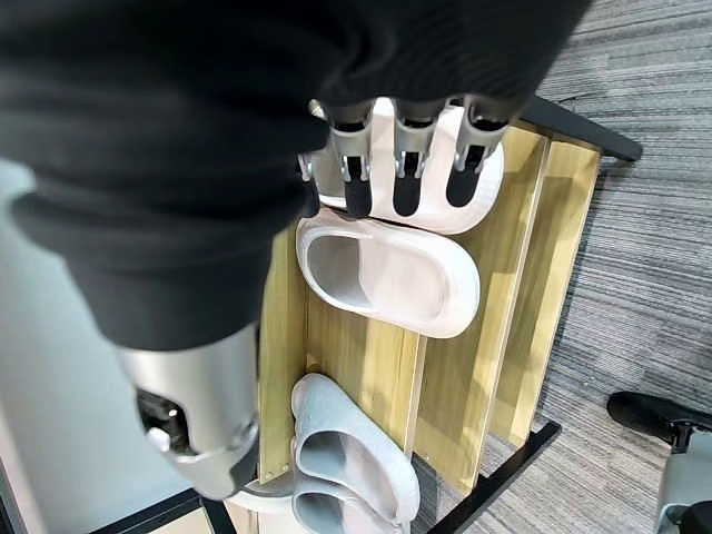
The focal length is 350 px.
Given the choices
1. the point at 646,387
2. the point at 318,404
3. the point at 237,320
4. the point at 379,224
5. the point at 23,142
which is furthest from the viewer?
the point at 646,387

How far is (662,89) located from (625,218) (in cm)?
18.3

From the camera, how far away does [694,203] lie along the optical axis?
19.05 inches

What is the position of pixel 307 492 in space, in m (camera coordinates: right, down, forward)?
(-0.038, 0.249, 0.419)

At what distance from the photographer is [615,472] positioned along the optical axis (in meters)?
0.60

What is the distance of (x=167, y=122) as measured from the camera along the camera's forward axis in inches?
1.72

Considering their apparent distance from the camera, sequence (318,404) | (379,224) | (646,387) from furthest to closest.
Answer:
(646,387) > (318,404) > (379,224)

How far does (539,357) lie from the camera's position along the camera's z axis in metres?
0.61

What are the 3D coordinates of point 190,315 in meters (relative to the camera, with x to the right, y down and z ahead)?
(-0.025, 0.005, 0.060)

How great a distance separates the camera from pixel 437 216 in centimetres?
28.6

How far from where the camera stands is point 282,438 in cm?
49.8

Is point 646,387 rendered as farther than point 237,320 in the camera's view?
Yes

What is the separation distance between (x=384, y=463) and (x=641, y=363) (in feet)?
1.57

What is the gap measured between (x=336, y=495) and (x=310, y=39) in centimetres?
46.2

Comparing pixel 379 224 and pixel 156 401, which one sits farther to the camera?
pixel 379 224

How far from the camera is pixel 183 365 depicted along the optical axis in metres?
0.07

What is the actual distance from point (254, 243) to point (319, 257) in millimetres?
293

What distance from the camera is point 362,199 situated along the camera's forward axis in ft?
0.58

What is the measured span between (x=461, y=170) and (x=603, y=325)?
1.965ft

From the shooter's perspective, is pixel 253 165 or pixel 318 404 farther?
pixel 318 404

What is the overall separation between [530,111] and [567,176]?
1.019 feet

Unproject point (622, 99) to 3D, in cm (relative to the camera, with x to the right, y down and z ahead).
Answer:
(42.4, -27.6, 52.0)

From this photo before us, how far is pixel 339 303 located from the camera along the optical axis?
35.1cm
